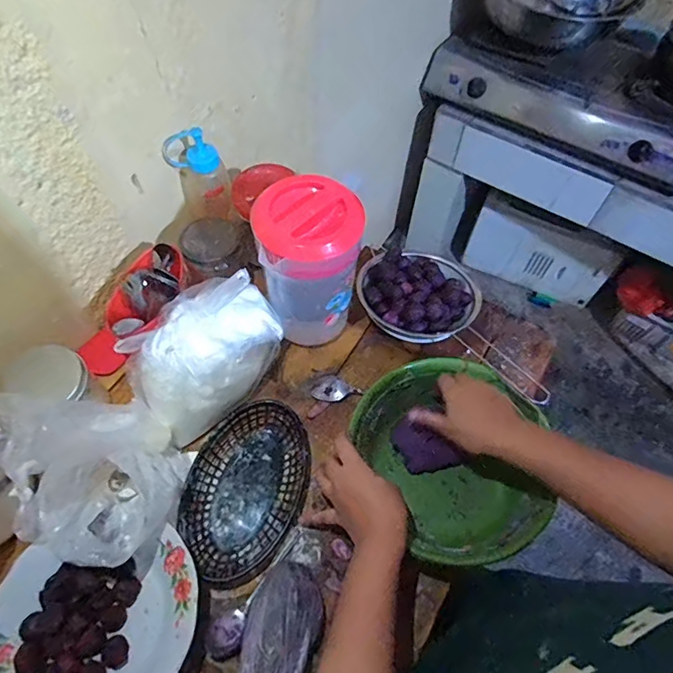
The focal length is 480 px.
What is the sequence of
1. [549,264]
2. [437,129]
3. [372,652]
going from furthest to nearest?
1. [549,264]
2. [437,129]
3. [372,652]

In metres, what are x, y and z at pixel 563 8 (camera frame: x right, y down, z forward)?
(0.536, -0.772, 1.135)

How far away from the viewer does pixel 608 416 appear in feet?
5.116

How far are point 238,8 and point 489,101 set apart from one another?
85.2cm

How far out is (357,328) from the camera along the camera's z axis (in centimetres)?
75.0

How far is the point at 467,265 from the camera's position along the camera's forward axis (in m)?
1.826

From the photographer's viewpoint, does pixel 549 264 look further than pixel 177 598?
Yes

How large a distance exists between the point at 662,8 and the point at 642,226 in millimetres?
541

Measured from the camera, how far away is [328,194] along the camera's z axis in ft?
1.834

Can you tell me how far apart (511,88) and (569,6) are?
202 mm

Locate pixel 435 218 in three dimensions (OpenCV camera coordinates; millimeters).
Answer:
(353, -422, 1726)

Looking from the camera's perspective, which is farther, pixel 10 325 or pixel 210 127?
pixel 210 127

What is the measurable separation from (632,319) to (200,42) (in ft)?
5.200

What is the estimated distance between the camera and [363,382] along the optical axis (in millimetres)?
700

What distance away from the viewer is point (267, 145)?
0.856m

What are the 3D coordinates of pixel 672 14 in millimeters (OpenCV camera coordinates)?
(817, -785, 1173)

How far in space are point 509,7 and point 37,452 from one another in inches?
51.01

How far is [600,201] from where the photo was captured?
1250mm

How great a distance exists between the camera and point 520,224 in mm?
1612

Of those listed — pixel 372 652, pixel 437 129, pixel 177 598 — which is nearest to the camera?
pixel 372 652

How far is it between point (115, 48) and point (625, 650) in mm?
688

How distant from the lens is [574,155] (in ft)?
3.978

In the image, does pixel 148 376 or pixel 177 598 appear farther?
pixel 148 376
